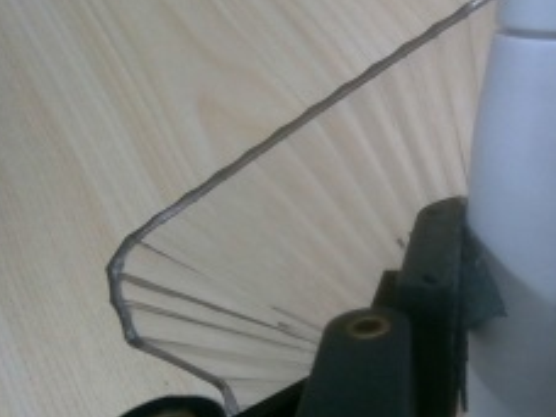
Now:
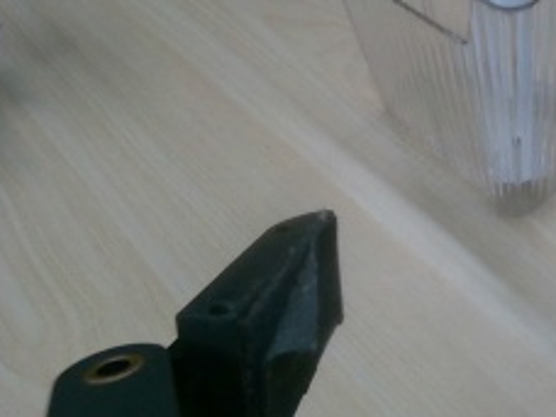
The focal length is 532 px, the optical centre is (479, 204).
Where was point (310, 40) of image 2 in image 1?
[258, 168]
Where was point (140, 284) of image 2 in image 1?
out of view
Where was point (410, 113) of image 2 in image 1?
out of view
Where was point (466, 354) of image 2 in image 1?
out of view
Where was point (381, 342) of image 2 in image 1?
out of view
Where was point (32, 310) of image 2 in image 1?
out of view
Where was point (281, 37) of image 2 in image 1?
[218, 151]
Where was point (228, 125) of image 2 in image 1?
[117, 319]
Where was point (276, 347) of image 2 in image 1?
on the gripper
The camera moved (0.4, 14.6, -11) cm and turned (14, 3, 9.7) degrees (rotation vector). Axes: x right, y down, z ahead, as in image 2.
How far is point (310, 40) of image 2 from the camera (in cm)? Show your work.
Match in image 1: (258, 168)
Lens distortion: small
Without the rotation = (258, 168) rotated by (-14, -3, -9.7) degrees = (227, 342)
Parallax in y = 342 − 40 = 302 px
Pixels from centre = 342 − 204 = 138 px
Depth = (focal length × move down − pixels from centre × move ahead) / parallax = (532 × 14.6 − 138 × (-11)) / 302 = (7767.2 − (-1518)) / 302 = 9285.2 / 302 = 30.7 cm
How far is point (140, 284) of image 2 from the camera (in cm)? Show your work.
Match in image 1: out of view, so can't triangulate
Depth by eye ≈ 22.2 cm
